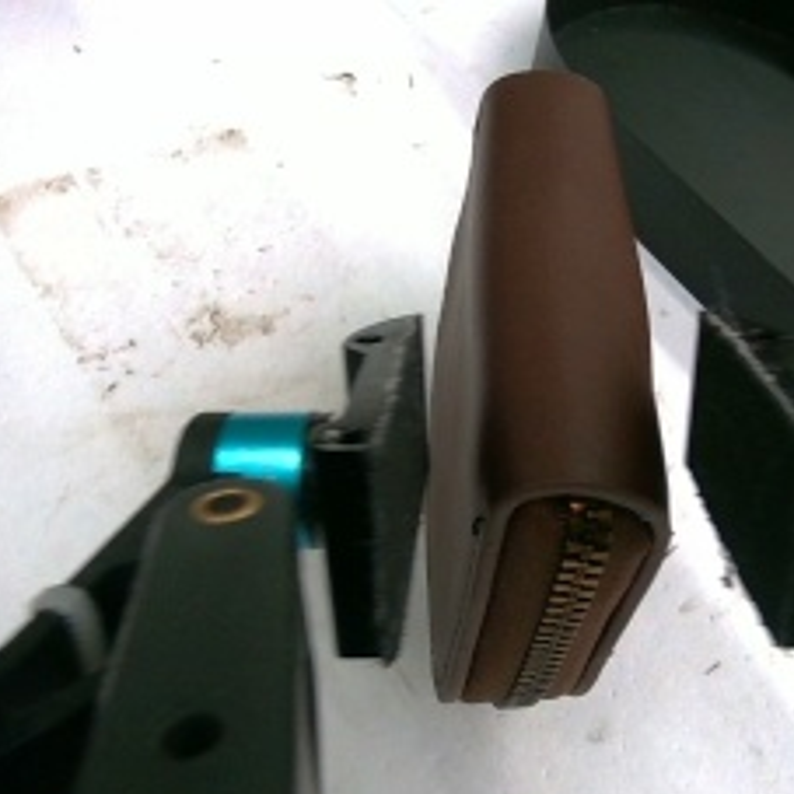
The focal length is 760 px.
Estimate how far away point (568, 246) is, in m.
0.112
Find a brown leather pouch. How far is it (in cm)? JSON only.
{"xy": [547, 522], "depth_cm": 9.2}
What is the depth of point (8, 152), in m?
0.218
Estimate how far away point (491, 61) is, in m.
0.284
